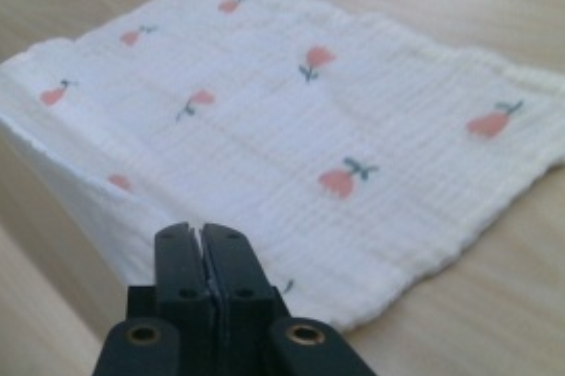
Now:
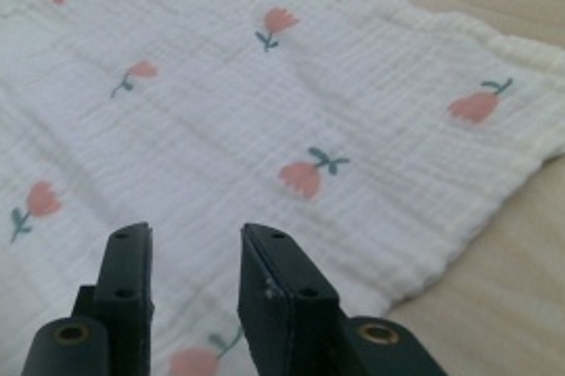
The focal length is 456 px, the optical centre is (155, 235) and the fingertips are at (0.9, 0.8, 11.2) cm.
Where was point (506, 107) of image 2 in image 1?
[517, 125]
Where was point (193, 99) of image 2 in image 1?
[245, 121]
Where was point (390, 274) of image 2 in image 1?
[411, 256]
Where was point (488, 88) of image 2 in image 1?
[501, 110]
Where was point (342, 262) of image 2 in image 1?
[370, 247]
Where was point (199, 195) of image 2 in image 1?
[252, 195]
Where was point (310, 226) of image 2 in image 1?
[344, 220]
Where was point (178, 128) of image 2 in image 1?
[233, 144]
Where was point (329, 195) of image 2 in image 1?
[361, 195]
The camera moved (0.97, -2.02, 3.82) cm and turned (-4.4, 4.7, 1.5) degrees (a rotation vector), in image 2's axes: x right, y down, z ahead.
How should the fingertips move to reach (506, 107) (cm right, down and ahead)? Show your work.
Same point in image 1: (517, 125)
Lens distortion: small
With the camera's turn undone = (517, 125) rotated by (4.4, -4.7, -1.5) degrees = (463, 86)
Parallax in x = 463 - 506 = -43 px
Pixels from centre = 463 - 155 = 308 px
Depth = (focal length * move right - pixels from centre * move ahead) / parallax = (456 * 0.97 - 308 * 3.82) / (-43) = (442.32 - 1176.56) / (-43) = -734.24 / (-43) = 17.1 cm
Right of the camera ~ 13.3 cm
Down from the camera ~ -4.9 cm
Offset = (right, down, depth) - fingertips = (13.3, -4.9, 17.1) - (0.9, 0.8, 11.2) = (12.4, -5.7, 5.9) cm
If I closed now, would that point be between the fingertips? no
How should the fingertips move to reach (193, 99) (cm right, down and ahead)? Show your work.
Same point in image 1: (245, 121)
Lens distortion: small
With the camera's turn undone = (245, 121) rotated by (4.4, -4.7, -1.5) degrees = (205, 83)
Parallax in y = 83 - 99 = -16 px
Pixels from centre = 83 - 235 = -152 px
Depth = (focal length * move down - pixels from centre * move ahead) / parallax = (456 * (-2.02) - (-152) * 3.82) / (-16) = (-921.12 - (-580.64)) / (-16) = -340.48 / (-16) = 21.3 cm
Right of the camera = (x - centre x) * depth / focal length = (193 - 155) * 21.3 / 456 = 1.8 cm
Down from the camera = (y - centre y) * depth / focal length = (99 - 235) * 21.3 / 456 = -6.4 cm
Offset = (right, down, depth) - fingertips = (1.8, -6.4, 21.3) - (0.9, 0.8, 11.2) = (0.9, -7.2, 10.1) cm
If I closed now, would that point be between the fingertips? no
